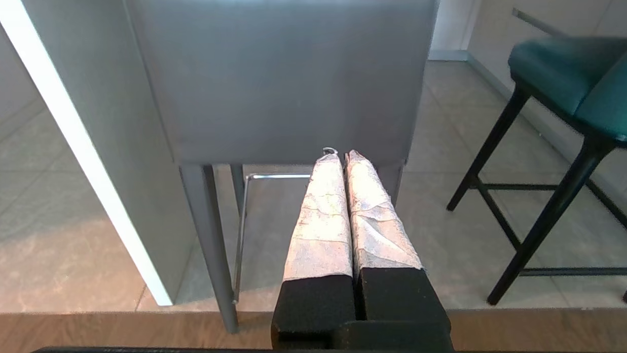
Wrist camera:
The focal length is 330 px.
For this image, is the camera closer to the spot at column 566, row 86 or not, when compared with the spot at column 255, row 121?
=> nope
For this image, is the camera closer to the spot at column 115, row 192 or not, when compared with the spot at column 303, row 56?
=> nope
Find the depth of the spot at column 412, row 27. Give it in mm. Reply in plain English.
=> About 393 millimetres.
